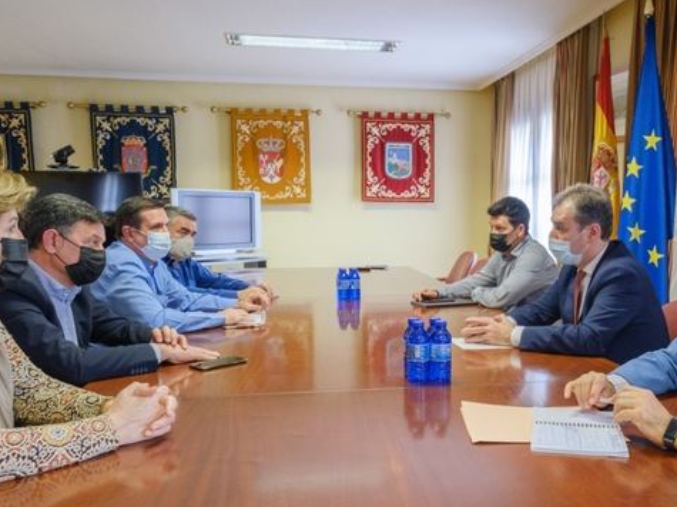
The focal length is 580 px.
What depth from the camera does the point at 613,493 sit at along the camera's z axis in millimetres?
909

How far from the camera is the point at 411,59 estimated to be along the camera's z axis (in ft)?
17.1

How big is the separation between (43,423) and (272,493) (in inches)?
28.7

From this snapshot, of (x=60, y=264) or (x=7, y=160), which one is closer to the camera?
(x=60, y=264)

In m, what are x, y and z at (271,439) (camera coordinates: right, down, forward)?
(-0.13, 0.38, 1.20)

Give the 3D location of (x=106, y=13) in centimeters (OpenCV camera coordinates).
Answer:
(-158, -164, 416)

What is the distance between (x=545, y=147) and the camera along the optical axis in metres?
5.03

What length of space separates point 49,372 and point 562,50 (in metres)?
4.32

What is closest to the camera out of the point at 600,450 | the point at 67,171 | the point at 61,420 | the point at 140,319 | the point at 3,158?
the point at 600,450

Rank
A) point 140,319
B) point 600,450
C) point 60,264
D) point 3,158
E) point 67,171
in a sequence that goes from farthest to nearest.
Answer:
point 3,158 > point 67,171 > point 140,319 > point 60,264 > point 600,450

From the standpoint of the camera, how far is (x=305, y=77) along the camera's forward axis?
609 cm

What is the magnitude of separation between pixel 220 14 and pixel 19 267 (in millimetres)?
3089

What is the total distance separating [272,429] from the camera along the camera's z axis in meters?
1.25

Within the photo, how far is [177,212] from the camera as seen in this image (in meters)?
3.24

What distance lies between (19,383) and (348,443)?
82 cm

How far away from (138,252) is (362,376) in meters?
1.47

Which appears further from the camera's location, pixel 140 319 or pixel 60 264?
pixel 140 319

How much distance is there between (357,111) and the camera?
6.33 metres

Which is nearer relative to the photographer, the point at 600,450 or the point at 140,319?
the point at 600,450

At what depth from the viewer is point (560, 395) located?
1.42 meters

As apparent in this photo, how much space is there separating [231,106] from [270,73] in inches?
22.3

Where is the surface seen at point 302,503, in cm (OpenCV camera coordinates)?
(-6, 40, 93)

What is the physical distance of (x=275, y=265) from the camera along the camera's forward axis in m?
6.39
